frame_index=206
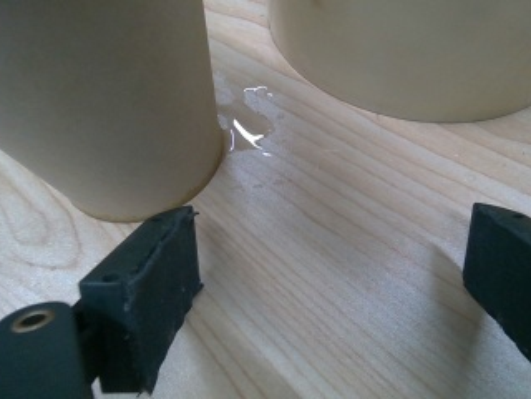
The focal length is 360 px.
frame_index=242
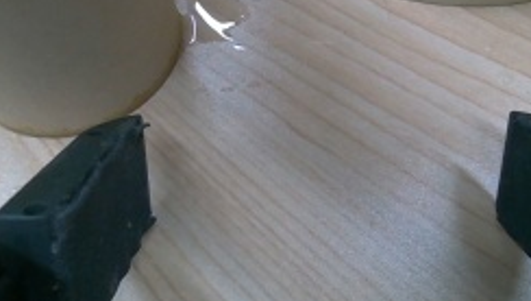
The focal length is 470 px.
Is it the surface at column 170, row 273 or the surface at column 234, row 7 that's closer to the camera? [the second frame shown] surface at column 170, row 273
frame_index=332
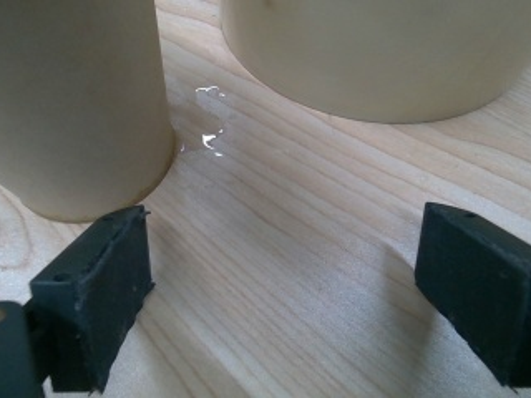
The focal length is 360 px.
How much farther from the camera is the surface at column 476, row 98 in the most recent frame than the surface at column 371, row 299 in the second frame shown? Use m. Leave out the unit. 0.03
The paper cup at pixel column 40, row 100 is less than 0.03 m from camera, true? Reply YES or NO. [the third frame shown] NO
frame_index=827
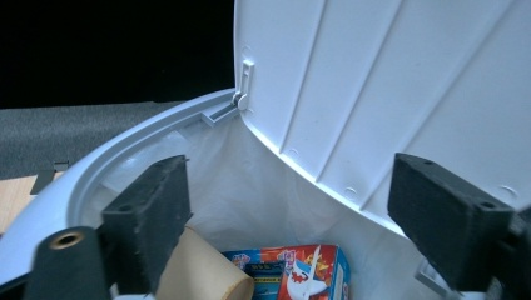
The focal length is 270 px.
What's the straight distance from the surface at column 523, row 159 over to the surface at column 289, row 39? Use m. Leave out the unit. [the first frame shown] 0.10
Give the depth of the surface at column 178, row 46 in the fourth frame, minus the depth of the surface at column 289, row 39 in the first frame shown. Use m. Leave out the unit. 0.97
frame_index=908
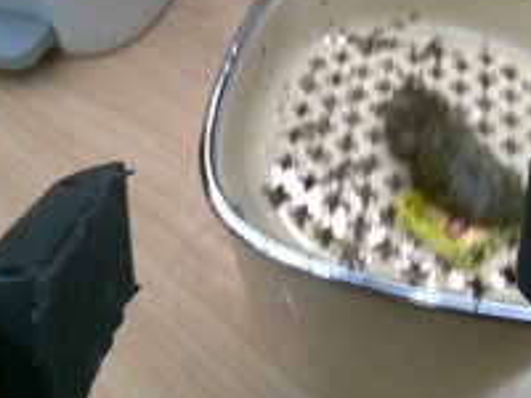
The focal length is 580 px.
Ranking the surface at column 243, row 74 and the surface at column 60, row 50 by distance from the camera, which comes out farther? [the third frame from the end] surface at column 243, row 74
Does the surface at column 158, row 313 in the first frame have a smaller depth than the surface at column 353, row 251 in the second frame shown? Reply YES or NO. YES
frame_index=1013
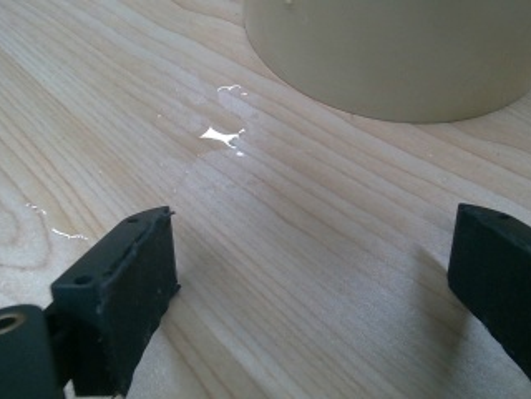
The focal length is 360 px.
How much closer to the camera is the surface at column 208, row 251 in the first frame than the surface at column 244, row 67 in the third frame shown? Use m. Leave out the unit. 0.04
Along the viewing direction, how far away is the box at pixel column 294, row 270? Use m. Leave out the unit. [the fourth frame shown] 0.24
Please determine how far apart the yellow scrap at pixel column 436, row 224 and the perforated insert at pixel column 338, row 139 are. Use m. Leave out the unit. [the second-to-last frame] 0.05
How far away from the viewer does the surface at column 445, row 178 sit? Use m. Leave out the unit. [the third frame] 0.12
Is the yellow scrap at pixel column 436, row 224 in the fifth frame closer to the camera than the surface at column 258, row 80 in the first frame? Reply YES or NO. NO
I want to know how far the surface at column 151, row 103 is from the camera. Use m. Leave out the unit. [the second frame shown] 0.12
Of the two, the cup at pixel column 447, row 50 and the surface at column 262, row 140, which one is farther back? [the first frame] surface at column 262, row 140
